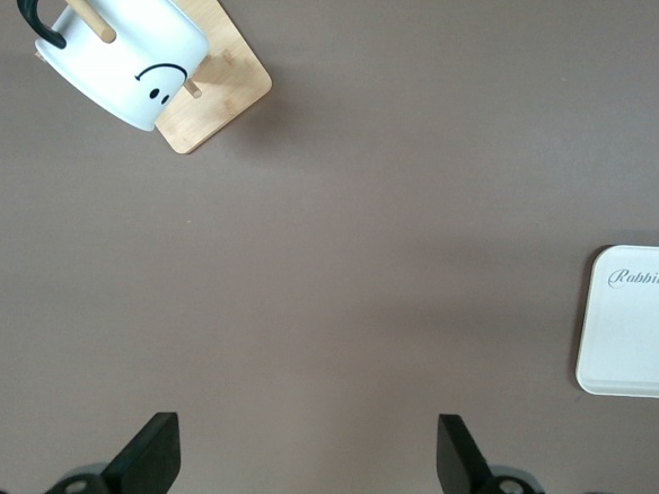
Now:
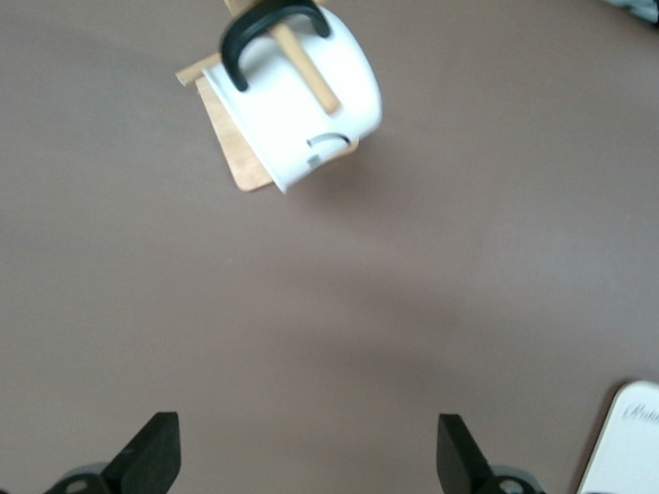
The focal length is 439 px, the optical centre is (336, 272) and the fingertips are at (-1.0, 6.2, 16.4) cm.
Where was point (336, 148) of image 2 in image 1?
[173, 78]
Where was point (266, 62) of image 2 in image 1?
[73, 17]
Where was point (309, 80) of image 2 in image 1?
[82, 15]
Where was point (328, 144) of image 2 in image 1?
[162, 76]
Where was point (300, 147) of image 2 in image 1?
[131, 84]
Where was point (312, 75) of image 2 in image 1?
[83, 9]
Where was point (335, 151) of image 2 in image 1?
[175, 82]
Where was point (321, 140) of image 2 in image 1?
[147, 73]
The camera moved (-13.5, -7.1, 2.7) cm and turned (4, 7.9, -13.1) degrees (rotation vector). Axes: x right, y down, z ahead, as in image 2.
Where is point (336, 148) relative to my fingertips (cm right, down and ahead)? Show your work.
Same point in image 1: (173, 78)
Lens distortion: small
Corrected for the turn = (173, 78) rotated by (-4, -7.9, 13.1) degrees = (154, 65)
Disparity in x = 154 − 336 = -182 px
Pixels from centre = 154 − 336 = -182 px
Depth = (focal length × move right − pixels from centre × move ahead) / disparity = (439 × (-13.5) − (-182) × 2.7) / (-182) = (-5926.5 − (-491.4)) / (-182) = -5435.1 / (-182) = 29.9 cm
Right of the camera = (x − centre x) × depth / focal length = (336 − 336) × 29.9 / 439 = 0.0 cm
Down from the camera = (y − centre y) × depth / focal length = (148 − 272) × 29.9 / 439 = -8.4 cm
Offset = (right, down, depth) − fingertips = (0.0, -8.4, 29.9) − (-1.0, 6.2, 16.4) = (1.0, -14.6, 13.5) cm
Is that point where the fingertips would close? no
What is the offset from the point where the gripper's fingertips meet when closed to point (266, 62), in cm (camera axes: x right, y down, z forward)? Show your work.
Same point in image 1: (73, 17)
Lens distortion: small
Corrected for the turn = (73, 17) rotated by (-4, -7.9, 13.1) degrees = (65, -25)
Disparity in x = 65 − 266 = -201 px
Pixels from centre = 65 − 336 = -271 px
Depth = (focal length × move right − pixels from centre × move ahead) / disparity = (439 × (-13.5) − (-271) × 2.7) / (-201) = (-5926.5 − (-731.7)) / (-201) = -5194.8 / (-201) = 25.8 cm
Right of the camera = (x − centre x) × depth / focal length = (266 − 336) × 25.8 / 439 = -4.1 cm
Down from the camera = (y − centre y) × depth / focal length = (62 − 272) × 25.8 / 439 = -12.3 cm
Offset = (right, down, depth) − fingertips = (-4.1, -12.3, 25.8) − (-1.0, 6.2, 16.4) = (-3.1, -18.5, 9.4) cm
Is that point where the fingertips would close? no
